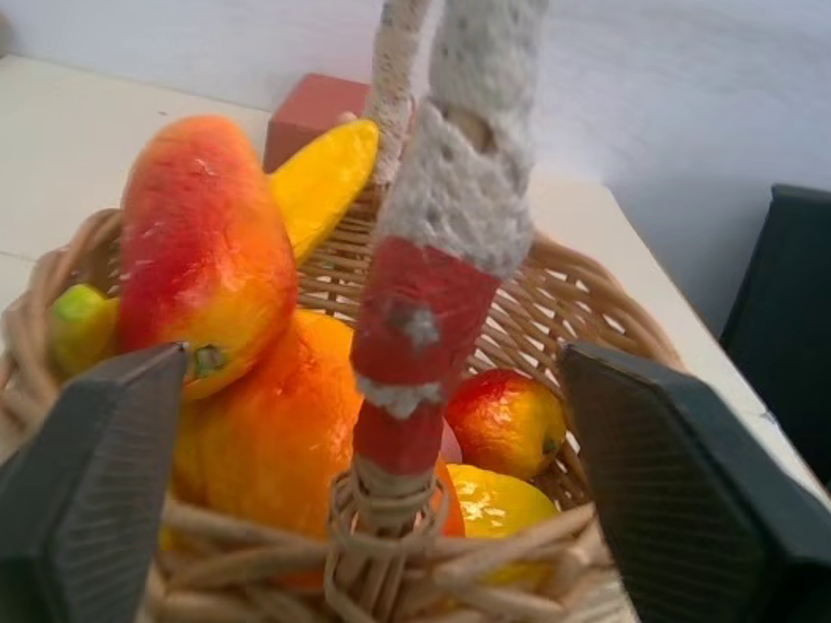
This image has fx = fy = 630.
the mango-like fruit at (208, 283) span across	46 mm
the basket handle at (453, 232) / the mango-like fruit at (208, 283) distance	93 mm
